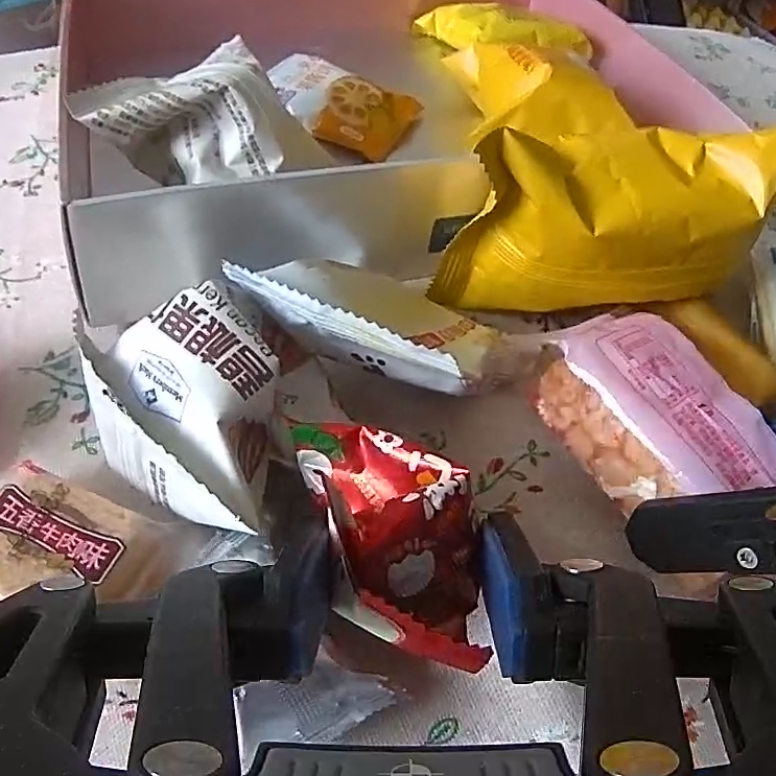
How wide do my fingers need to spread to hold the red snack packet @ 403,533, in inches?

Close to 1.0 in.

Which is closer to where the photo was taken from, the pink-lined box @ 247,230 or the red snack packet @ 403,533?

That would be the red snack packet.

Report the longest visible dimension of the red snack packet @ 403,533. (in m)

I'd say 0.050 m.

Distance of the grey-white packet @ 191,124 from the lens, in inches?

9.2 in or so.

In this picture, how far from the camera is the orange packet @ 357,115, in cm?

About 30.2 cm from the camera.

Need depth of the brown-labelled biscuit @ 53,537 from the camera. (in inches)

The depth is 6.1 in.

